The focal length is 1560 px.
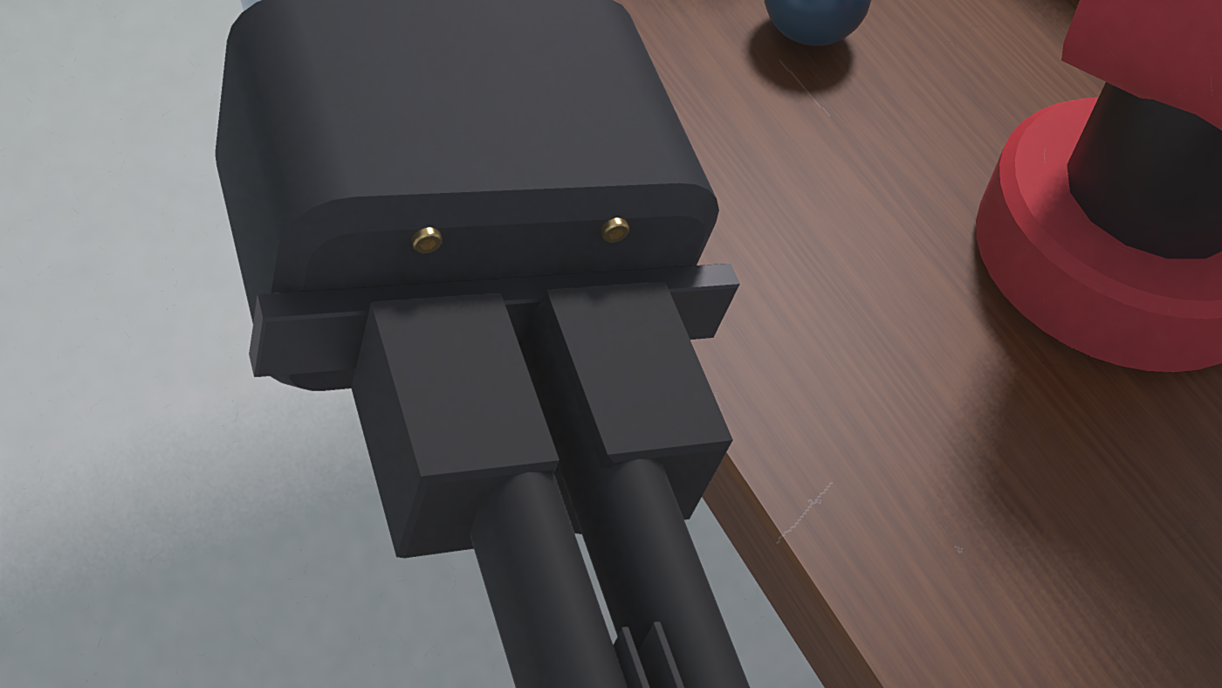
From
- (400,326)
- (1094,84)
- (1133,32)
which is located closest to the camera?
(400,326)

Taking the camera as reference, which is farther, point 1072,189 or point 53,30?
point 53,30

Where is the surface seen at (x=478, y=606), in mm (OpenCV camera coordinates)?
(-127, 252, 1494)

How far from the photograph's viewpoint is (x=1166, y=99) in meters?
0.464

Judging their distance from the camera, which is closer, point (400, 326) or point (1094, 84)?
point (400, 326)

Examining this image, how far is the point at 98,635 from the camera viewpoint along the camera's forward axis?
56.21 inches

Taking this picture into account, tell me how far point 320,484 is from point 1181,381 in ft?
3.796

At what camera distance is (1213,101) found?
449 millimetres

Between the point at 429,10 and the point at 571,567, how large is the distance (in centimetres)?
11.1

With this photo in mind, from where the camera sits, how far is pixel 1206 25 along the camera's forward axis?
1.427 feet

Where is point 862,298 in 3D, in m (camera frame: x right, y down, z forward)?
(0.085, -0.015, 0.524)

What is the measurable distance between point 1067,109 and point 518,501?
1.207ft

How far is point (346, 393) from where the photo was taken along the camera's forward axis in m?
1.638

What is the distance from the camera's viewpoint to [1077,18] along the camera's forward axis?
45.5 cm

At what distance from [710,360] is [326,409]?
1.171m

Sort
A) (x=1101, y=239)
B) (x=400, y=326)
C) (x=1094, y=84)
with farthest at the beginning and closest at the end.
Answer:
(x=1094, y=84)
(x=1101, y=239)
(x=400, y=326)

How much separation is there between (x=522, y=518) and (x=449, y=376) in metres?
0.027

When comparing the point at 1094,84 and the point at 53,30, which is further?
the point at 53,30

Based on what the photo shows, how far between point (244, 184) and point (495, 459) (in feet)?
0.246

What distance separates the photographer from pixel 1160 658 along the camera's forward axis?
447mm

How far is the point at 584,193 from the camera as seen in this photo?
26.7cm

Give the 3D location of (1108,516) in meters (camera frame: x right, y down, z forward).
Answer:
(0.153, 0.053, 0.478)

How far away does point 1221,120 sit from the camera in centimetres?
45.5
